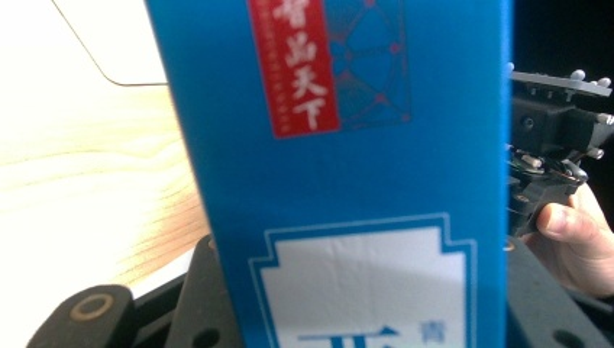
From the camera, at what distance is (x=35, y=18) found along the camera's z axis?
199 millimetres

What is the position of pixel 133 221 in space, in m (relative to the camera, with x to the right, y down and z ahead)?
(-0.091, 0.025, 0.164)

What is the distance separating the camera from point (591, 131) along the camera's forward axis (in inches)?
7.14

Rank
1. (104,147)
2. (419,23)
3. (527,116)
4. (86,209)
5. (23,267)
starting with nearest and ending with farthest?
(419,23) < (23,267) < (86,209) < (104,147) < (527,116)

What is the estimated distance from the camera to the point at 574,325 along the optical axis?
0.160 feet

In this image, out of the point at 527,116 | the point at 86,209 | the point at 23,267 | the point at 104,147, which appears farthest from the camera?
the point at 527,116

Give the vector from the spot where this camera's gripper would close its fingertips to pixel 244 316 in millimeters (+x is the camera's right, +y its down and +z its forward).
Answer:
(-20, 16, -62)

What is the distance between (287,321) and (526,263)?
0.161ft

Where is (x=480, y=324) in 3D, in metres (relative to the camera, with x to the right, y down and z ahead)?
(0.027, 0.023, 0.048)

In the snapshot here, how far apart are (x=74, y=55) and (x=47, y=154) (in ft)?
0.268

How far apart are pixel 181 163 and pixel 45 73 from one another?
3.56 inches

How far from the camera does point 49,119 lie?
16.7cm

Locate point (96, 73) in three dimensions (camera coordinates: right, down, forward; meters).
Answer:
(-0.138, -0.066, 0.203)

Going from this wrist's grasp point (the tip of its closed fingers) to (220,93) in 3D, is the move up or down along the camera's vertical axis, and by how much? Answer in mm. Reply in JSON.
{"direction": "up", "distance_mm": 18}

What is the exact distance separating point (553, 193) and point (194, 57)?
0.218 m

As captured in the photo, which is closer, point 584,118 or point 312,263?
point 312,263

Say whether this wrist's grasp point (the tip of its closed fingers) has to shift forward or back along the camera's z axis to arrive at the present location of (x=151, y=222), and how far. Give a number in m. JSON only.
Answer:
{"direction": "forward", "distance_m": 0.056}

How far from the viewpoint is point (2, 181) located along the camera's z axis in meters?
0.139

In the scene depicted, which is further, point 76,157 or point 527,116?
point 527,116

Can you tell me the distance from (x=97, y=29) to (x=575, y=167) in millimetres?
332

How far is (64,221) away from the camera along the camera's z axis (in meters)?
0.145

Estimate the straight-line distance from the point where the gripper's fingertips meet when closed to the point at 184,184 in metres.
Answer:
0.120

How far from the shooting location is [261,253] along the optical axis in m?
0.047

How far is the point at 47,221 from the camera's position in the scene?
0.141 m

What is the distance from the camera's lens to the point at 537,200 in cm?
17.6

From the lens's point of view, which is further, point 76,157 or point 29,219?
point 76,157
